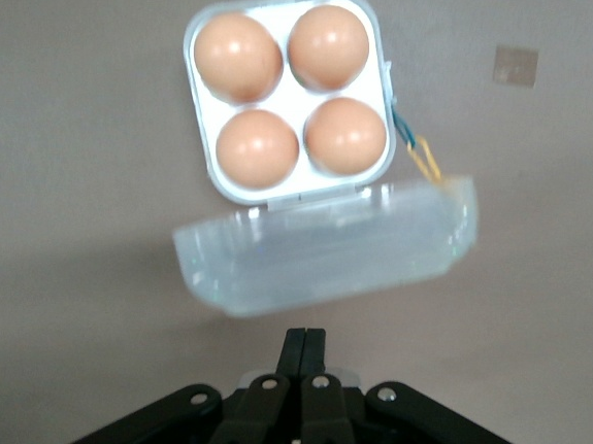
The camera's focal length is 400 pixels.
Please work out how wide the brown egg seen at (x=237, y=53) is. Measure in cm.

4 centimeters

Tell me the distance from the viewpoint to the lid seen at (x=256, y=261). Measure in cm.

21 centimeters

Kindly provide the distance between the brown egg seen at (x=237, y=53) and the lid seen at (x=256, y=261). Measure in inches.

4 inches

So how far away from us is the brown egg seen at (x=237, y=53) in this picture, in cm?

19 centimeters

